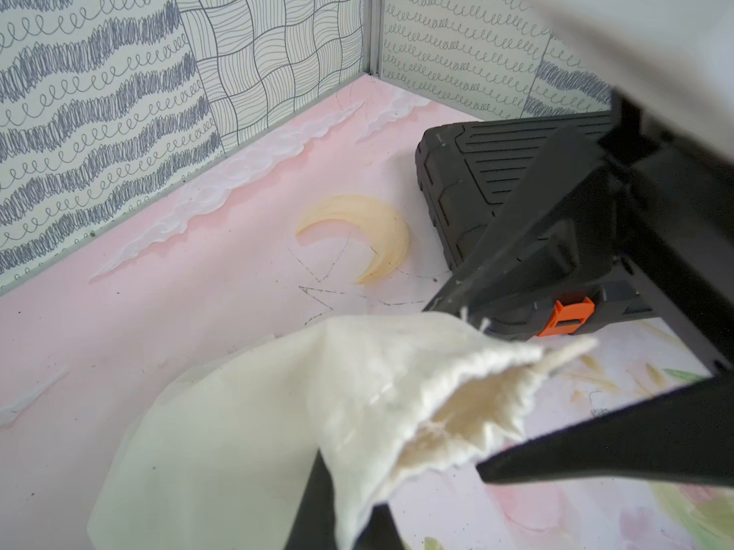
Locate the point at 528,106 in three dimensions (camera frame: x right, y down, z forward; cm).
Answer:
(28.8, -28.7, 61.6)

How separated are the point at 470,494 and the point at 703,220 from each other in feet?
0.874

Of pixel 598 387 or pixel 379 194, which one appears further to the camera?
pixel 379 194

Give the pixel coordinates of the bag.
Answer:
(362, 389)

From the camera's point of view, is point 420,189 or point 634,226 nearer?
point 634,226

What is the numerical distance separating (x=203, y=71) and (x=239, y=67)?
62 mm

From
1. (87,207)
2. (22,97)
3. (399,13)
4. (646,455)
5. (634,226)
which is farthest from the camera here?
(399,13)

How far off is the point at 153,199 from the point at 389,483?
0.554 m

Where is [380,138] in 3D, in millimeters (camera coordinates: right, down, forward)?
(21, -218, 562)

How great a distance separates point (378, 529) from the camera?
6.4 centimetres

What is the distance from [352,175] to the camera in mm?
507

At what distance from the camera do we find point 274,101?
1.934 ft

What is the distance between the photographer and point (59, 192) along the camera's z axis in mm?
391

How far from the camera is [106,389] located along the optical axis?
313 mm

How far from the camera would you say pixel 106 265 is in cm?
39.7

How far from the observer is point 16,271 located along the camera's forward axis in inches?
15.55

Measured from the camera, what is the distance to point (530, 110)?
2.027 ft

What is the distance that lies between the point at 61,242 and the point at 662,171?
1.951 ft
